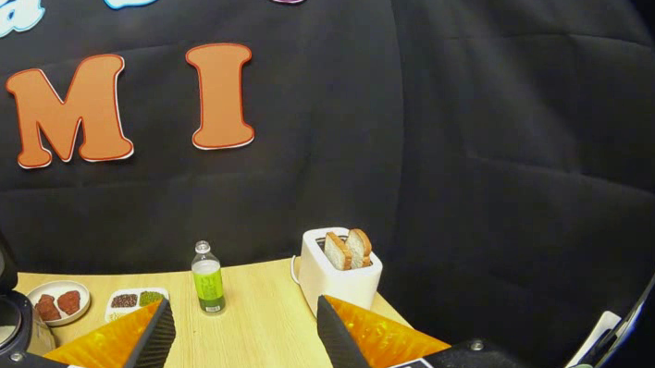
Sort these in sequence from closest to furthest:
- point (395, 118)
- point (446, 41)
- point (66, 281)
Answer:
point (66, 281), point (446, 41), point (395, 118)

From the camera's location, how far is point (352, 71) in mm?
871

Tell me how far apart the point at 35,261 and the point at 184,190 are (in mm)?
633

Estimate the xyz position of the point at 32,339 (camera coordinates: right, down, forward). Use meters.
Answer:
(-0.438, 0.314, 0.228)

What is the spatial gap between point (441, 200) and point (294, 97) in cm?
56.8

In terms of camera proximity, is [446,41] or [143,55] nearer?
[143,55]

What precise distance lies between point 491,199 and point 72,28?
126.8 centimetres

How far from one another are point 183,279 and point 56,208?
46.1 centimetres

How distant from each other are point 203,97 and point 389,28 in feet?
2.265

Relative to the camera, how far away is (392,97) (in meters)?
0.961

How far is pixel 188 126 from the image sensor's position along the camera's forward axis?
70.8cm

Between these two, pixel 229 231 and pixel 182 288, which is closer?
pixel 182 288

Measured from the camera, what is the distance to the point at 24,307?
0.276m

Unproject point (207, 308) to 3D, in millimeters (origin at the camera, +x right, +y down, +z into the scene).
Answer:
(-247, 323, 570)

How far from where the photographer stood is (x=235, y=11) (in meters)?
0.664

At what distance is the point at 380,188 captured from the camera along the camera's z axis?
1037 mm

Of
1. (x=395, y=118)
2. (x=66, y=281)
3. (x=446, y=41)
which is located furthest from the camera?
(x=395, y=118)

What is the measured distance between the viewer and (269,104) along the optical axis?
78.8cm

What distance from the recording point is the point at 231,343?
499 mm

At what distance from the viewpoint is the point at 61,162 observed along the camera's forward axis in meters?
0.564

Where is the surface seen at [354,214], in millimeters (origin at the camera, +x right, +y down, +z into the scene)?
(98, 117, 1024)

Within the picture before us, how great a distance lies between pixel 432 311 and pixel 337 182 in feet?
2.008

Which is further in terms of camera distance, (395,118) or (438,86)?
(395,118)
